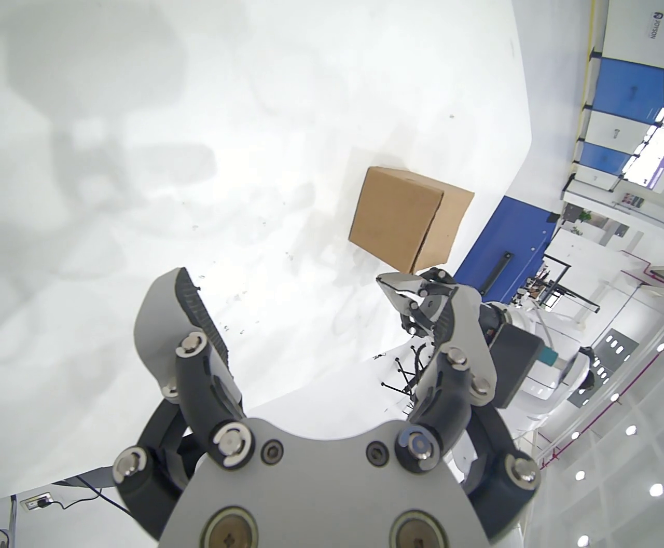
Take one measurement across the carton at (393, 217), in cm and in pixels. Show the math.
Real size ≈ 11.2 cm
Edges: (357, 205), (455, 238)
Size in the image = sqrt((455 - 357)^2 + (238 - 205)^2) = 103 px
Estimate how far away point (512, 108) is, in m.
0.389
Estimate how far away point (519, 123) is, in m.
0.438
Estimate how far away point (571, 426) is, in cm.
490.2
